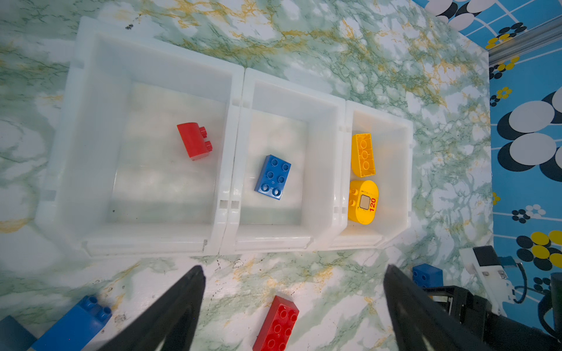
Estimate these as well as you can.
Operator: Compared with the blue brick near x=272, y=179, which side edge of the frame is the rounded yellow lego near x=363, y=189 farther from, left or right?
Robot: left
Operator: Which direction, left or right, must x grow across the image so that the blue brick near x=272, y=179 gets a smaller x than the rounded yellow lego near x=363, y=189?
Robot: right
